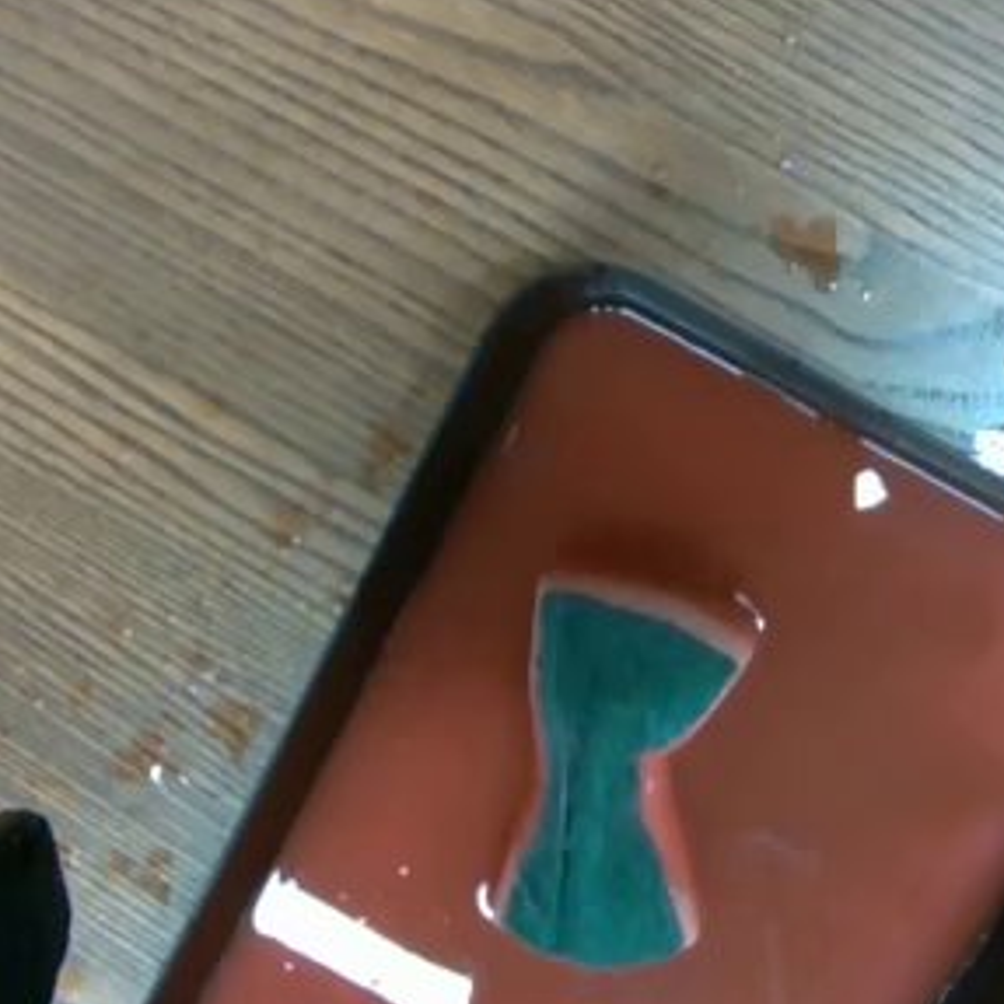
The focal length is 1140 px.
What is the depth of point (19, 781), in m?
0.315
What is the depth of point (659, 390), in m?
0.282
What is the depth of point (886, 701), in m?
0.288
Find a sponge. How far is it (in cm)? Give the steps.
Position in the image: (638, 648)
Opposite edges: (583, 962), (653, 584)
Size in the image = √((653 − 583)² + (962 − 584)²) = 384 px
Real size ≈ 9.5 cm
Depth = focal length × real size ÷ size in the image = 1140 × 9.5 ÷ 384 = 28.2 cm
